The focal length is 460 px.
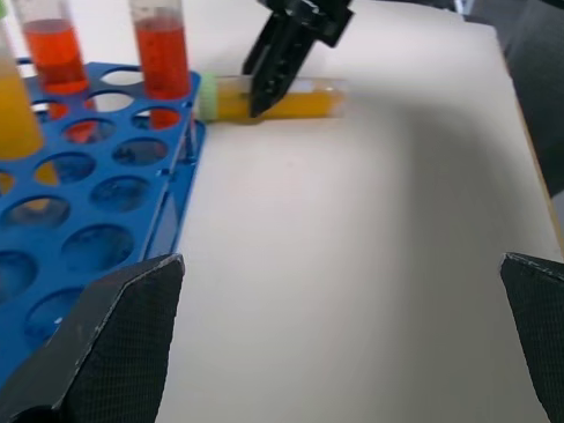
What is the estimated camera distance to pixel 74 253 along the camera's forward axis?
0.189 meters

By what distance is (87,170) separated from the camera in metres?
0.237

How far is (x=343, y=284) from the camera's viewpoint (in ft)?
0.757

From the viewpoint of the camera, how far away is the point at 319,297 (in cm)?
22.3

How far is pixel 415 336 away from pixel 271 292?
0.072 m

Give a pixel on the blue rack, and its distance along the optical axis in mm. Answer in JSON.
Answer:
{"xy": [59, 240], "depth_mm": 188}

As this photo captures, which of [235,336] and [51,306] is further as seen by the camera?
[235,336]

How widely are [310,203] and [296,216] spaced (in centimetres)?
1.5

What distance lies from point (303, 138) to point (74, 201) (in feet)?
0.574

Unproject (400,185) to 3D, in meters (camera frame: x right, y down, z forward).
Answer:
(0.078, -0.017, 0.300)

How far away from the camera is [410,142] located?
0.342 m

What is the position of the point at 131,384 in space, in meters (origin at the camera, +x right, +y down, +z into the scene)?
(-0.024, 0.028, 0.072)

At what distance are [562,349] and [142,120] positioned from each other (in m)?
0.250

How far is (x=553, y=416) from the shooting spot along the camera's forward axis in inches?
3.07

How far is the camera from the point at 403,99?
0.396 m

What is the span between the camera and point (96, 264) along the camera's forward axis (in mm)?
189

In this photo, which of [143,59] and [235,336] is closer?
[235,336]

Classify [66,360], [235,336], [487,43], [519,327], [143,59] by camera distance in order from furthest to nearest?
[487,43]
[143,59]
[235,336]
[519,327]
[66,360]
